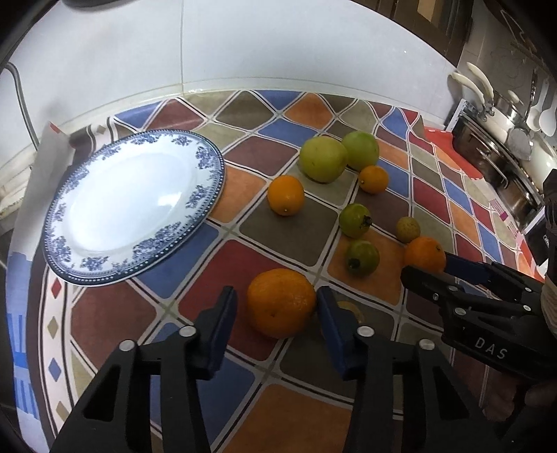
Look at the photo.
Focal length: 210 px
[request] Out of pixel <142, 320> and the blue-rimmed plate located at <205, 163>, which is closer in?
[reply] pixel <142, 320>
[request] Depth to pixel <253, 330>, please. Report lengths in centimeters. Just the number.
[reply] 12.6
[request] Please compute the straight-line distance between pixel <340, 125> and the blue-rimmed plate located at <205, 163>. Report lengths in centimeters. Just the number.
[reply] 25.4
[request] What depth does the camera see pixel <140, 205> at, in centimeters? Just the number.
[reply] 17.0
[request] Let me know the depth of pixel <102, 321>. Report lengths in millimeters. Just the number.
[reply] 108
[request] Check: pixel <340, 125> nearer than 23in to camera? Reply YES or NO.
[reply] YES.
